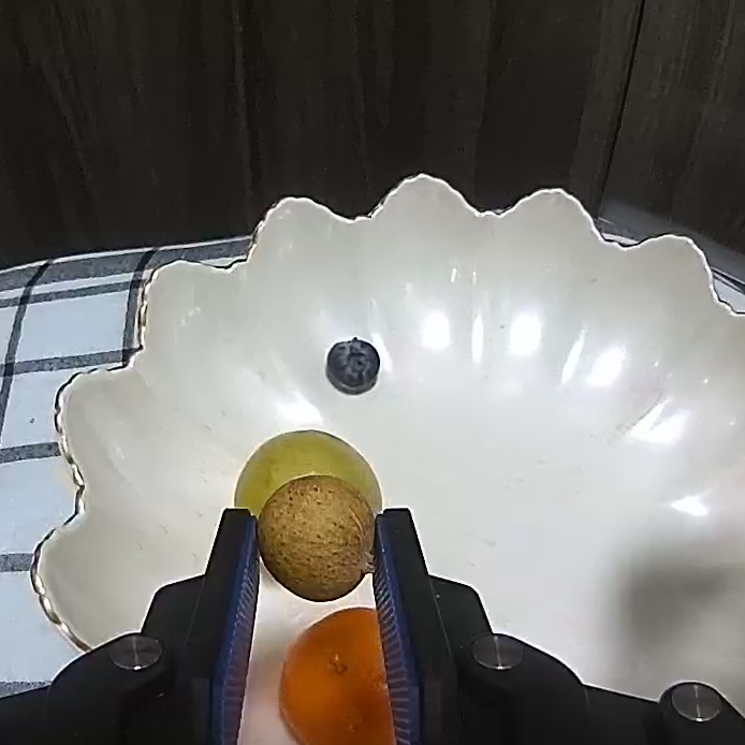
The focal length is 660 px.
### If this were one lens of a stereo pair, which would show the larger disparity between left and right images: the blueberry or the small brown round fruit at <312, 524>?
The small brown round fruit

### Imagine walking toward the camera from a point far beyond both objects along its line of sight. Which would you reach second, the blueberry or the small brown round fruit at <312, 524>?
The small brown round fruit

